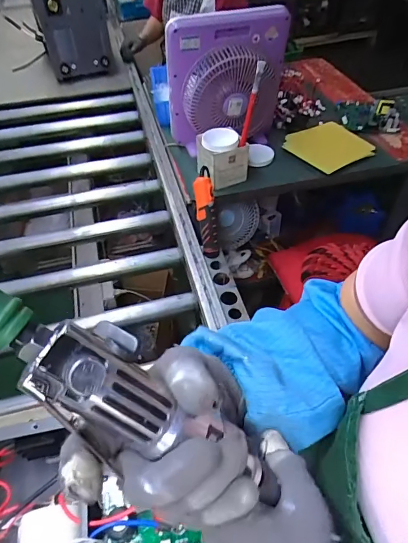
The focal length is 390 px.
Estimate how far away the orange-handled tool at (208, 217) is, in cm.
95.1
